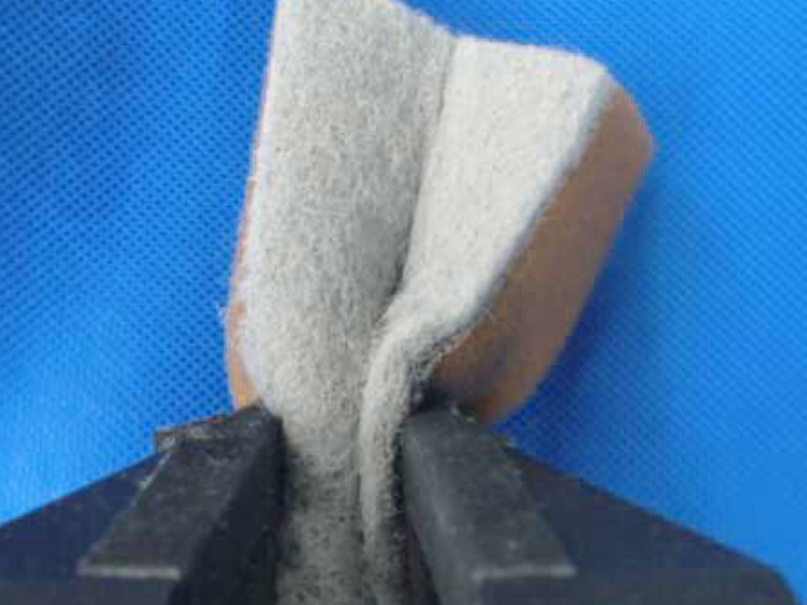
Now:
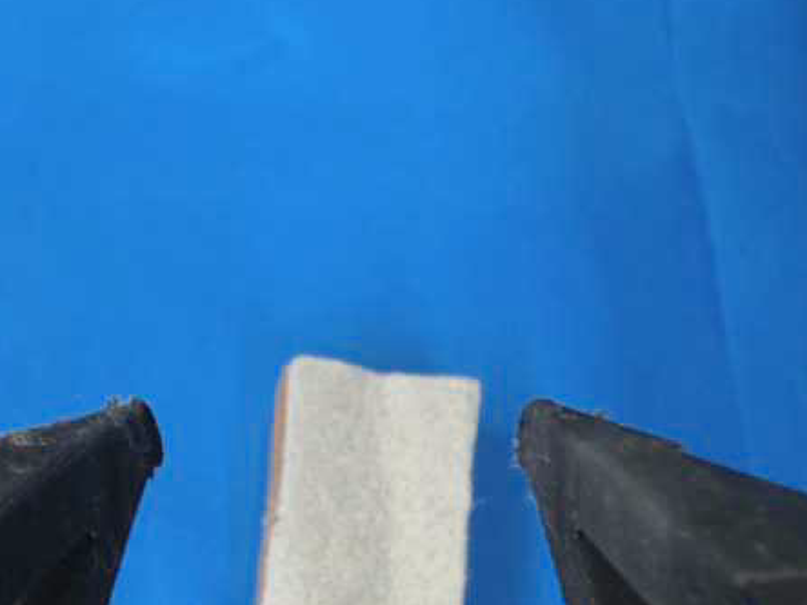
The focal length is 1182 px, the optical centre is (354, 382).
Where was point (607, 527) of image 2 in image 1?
on the gripper
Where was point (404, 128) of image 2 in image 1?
out of view
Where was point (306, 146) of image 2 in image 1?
out of view
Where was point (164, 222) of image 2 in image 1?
out of view
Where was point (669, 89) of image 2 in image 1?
out of view
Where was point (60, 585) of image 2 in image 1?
on the gripper
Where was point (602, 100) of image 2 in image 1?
out of view
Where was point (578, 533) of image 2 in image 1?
on the gripper
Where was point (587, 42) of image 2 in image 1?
out of view
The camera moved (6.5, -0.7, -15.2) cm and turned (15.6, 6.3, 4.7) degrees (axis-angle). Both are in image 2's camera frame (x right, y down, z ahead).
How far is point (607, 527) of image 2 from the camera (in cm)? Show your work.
Same point in image 1: it moves with the camera, so can't triangulate
Depth by eye: about 11.5 cm
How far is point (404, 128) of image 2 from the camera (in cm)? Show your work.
Same point in image 1: out of view, so can't triangulate
Depth by eye: about 39.5 cm
